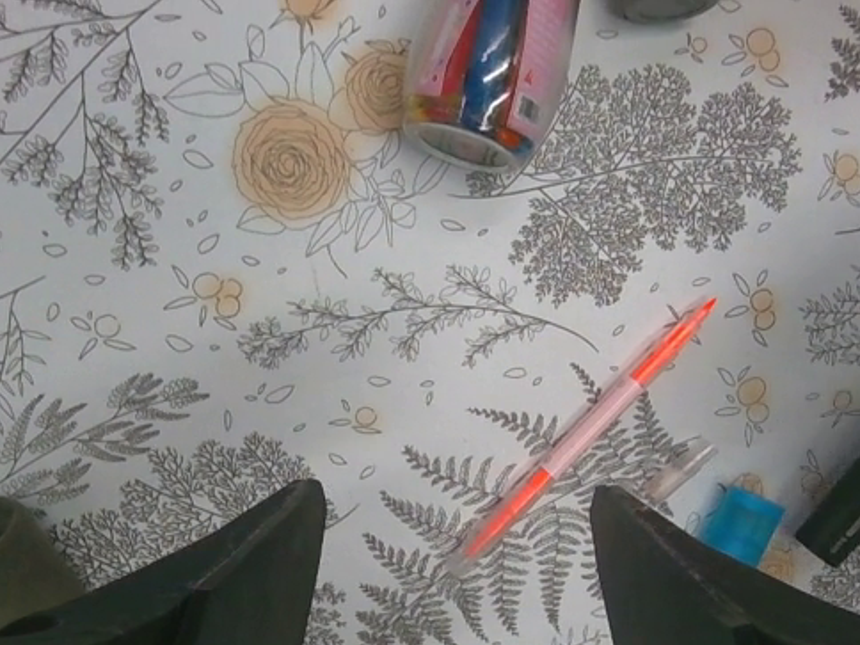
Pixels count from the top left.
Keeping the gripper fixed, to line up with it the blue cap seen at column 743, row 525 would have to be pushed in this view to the left.
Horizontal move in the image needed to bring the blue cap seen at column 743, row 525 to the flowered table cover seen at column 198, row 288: left.
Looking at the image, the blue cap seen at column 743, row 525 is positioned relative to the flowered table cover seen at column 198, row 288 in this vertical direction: down.
